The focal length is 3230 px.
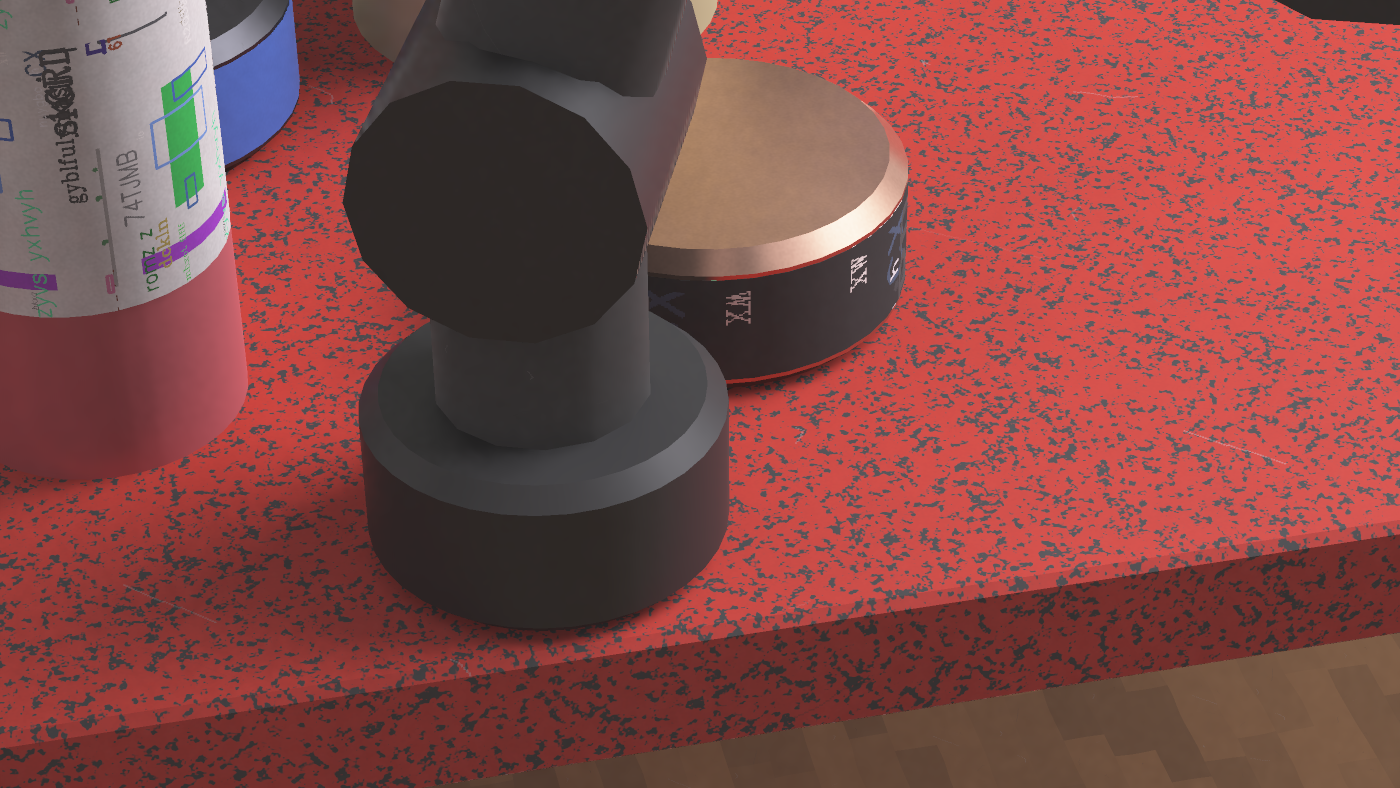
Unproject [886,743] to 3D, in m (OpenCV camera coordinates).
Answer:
(0.110, 0.206, 1.898)

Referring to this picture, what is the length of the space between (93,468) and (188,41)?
9.3 centimetres

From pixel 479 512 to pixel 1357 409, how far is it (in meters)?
0.193

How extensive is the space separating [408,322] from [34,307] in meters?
0.096

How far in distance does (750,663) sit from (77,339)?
146mm

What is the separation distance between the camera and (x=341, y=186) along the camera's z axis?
74.2 centimetres

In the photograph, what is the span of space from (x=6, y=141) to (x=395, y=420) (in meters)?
0.090

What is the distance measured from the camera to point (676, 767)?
74.15 inches

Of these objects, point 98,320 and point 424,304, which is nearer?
point 424,304

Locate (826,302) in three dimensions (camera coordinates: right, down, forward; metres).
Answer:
(0.026, -0.019, 0.668)

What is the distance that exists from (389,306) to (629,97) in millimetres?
154

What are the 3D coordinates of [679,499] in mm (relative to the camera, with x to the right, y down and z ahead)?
(-4, 20, 605)

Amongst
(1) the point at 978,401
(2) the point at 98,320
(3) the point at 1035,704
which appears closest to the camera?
(2) the point at 98,320

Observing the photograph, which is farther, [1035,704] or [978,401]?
[1035,704]

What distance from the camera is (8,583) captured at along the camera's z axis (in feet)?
2.056

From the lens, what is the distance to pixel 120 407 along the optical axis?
0.644 meters

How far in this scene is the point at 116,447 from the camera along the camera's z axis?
25.57 inches

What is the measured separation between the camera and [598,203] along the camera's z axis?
556 mm

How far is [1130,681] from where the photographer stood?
6.367 feet

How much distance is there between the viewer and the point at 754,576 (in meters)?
0.626

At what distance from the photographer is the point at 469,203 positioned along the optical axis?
1.840 ft

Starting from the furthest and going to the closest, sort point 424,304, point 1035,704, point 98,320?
point 1035,704 → point 98,320 → point 424,304

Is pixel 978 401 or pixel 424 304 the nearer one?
pixel 424 304
